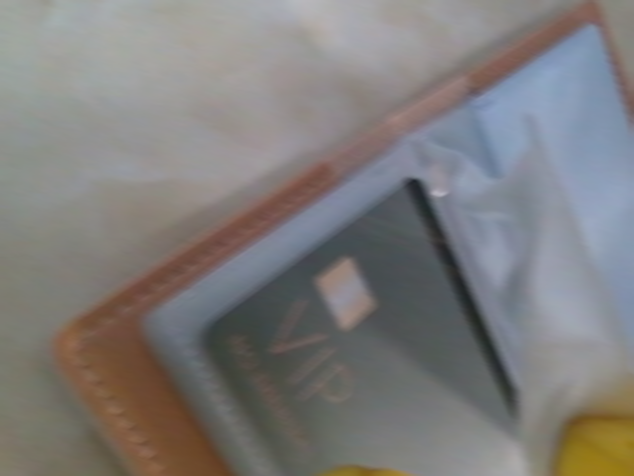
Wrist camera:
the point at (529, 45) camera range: 15 cm
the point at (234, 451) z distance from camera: 9 cm
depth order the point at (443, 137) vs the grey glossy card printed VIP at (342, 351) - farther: The point at (443, 137)
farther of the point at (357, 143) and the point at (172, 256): The point at (357, 143)
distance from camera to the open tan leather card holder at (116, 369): 9 cm
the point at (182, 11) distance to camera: 11 cm
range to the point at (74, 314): 9 cm
